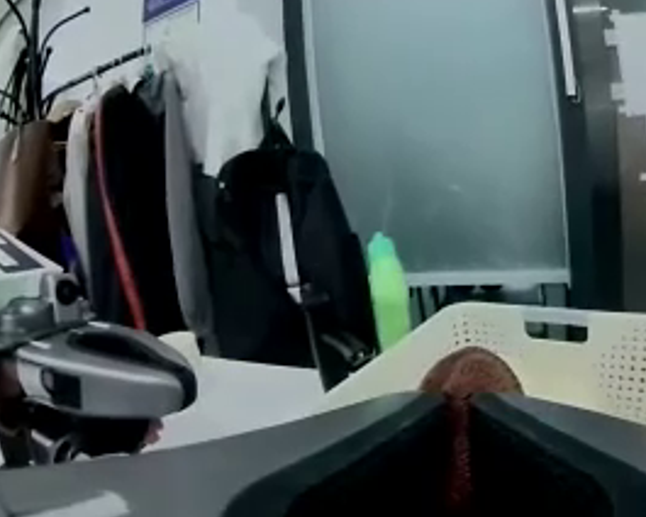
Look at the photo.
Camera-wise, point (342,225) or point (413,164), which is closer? Point (342,225)
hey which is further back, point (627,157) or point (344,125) Point (344,125)
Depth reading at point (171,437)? About 590 mm
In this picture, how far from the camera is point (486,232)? About 1162 mm
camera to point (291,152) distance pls About 878 mm
